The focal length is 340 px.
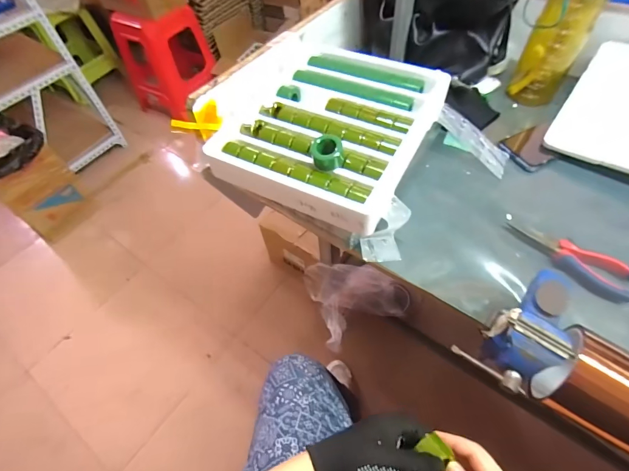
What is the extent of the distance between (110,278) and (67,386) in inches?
14.75

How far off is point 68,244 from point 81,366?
1.719 feet

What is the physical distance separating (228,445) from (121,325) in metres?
0.538

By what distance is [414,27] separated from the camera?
0.620 meters

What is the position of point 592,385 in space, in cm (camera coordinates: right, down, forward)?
(25.7, 13.9, 31.7)

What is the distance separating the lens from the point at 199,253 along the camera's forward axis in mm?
1319

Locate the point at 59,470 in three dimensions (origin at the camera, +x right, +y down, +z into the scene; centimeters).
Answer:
(-74.0, 68.0, 99.1)

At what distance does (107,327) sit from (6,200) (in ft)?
1.837

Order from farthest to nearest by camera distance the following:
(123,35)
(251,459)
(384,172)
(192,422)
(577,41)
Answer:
(123,35) → (192,422) → (577,41) → (251,459) → (384,172)

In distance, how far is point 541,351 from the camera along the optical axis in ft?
1.051

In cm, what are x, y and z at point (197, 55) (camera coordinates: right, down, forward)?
(-61.6, -95.2, 180.4)

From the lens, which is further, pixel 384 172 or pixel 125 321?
pixel 125 321

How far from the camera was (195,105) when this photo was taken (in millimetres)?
509

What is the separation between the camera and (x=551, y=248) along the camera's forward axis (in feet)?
1.494

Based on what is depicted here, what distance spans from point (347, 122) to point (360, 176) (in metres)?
0.111

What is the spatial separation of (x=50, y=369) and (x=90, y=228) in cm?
58.5

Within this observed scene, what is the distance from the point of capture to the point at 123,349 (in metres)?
1.145

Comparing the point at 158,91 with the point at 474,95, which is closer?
the point at 474,95

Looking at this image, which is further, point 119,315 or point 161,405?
point 119,315

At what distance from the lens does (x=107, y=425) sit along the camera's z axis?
105.2cm

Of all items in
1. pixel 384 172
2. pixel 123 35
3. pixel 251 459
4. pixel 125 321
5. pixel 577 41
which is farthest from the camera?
pixel 123 35

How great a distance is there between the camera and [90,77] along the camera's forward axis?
1.852 meters

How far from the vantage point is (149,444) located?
0.989m
